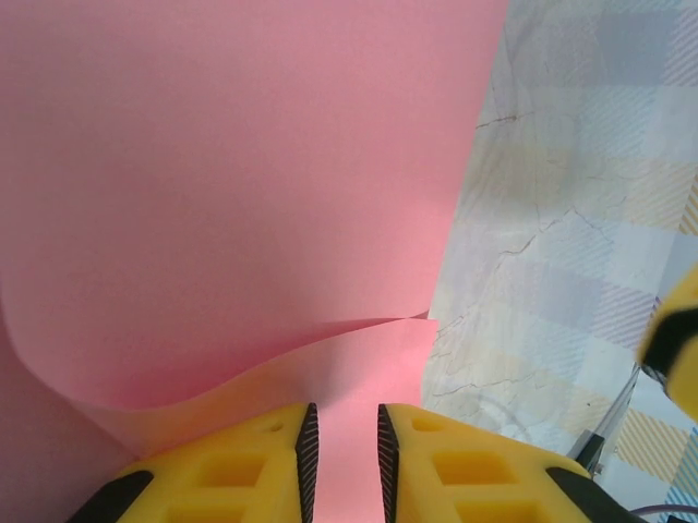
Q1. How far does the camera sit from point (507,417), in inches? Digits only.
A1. 8.1

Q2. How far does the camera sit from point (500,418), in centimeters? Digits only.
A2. 19.7

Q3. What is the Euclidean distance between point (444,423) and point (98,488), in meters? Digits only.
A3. 0.057

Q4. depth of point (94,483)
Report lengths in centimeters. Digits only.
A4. 6.3

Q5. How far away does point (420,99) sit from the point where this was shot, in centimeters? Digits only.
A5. 9.4

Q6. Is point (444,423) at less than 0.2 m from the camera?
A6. yep

